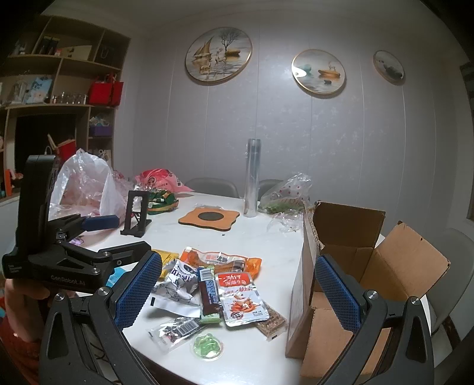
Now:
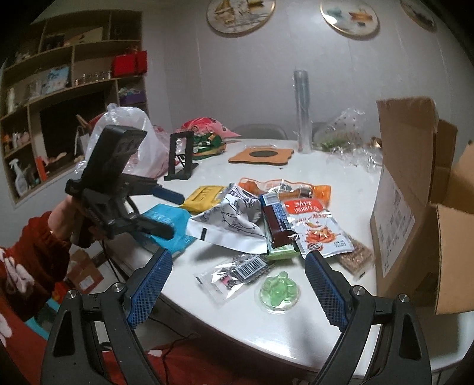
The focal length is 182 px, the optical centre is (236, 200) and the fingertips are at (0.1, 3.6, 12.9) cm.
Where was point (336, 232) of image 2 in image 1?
[257, 303]
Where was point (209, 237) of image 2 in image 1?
[156, 304]
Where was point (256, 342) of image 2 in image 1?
[192, 378]
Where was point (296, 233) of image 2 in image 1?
[222, 305]
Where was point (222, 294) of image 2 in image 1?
[167, 344]
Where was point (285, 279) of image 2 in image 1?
[211, 338]
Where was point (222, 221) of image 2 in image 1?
[166, 293]
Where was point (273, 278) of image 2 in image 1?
[202, 337]
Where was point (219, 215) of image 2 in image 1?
[164, 289]
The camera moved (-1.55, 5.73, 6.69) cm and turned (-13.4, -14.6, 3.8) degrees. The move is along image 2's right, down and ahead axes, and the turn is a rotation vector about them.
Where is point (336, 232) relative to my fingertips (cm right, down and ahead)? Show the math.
In image 1: (257, 303)
Lens distortion: too large to triangulate
Depth by eye ≈ 19.7 cm
Right of the camera ≈ 12.2 cm
Down from the camera ≈ 3.9 cm
Offset = (right, down, depth) − fingertips = (12.2, 3.9, 19.7) − (0.1, 3.6, 12.9) = (12.1, 0.3, 6.8) cm
If I closed now, would that point be between the fingertips? no
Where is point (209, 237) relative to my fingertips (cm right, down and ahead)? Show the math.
In image 1: (156, 304)
Lens distortion: too large to triangulate
Depth by eye ≈ 19.8 cm
Right of the camera ≈ -3.1 cm
Down from the camera ≈ 4.1 cm
Offset = (right, down, depth) − fingertips = (-3.1, 4.1, 19.8) − (0.1, 3.6, 12.9) = (-3.2, 0.5, 6.9) cm
If I closed now, would that point be between the fingertips? no
